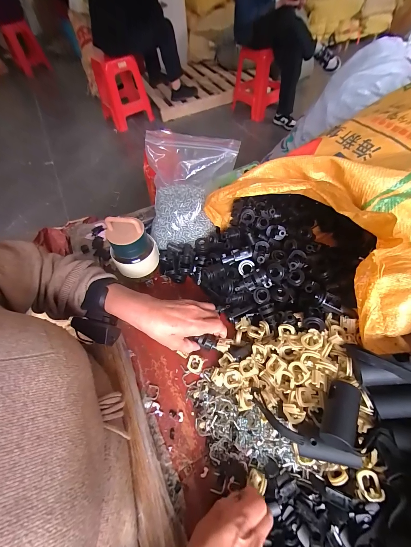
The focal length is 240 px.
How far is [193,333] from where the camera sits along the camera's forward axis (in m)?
0.318

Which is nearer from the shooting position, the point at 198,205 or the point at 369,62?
the point at 198,205

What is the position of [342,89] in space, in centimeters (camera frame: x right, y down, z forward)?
(43.5, -58.5, 74.8)

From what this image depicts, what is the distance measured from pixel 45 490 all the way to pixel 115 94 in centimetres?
269.7

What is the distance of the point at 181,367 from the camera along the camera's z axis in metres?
0.364

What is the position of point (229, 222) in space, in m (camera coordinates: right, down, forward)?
(0.048, -0.104, 0.477)

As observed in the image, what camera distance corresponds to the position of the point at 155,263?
434 mm

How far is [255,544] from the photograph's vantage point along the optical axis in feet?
0.713

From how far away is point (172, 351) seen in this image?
376 mm

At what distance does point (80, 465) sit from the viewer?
0.594 ft

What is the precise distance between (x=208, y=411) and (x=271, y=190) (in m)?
0.328

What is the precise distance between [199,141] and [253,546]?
0.519 m

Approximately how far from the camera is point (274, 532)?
0.832 feet

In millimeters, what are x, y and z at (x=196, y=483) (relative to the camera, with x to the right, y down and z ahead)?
(-11, 260, 291)

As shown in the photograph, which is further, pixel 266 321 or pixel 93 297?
pixel 266 321

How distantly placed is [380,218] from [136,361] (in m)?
0.387

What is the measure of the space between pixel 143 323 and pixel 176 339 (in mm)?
50

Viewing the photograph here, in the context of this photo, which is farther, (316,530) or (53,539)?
(316,530)

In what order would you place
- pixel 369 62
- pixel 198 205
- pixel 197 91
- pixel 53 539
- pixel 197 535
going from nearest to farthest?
pixel 53 539
pixel 197 535
pixel 198 205
pixel 369 62
pixel 197 91

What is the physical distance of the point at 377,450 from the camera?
0.885 ft

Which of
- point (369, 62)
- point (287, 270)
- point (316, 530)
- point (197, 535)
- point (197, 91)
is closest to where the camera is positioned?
point (197, 535)

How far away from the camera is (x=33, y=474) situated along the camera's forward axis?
0.513ft

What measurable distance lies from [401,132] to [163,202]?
439 mm
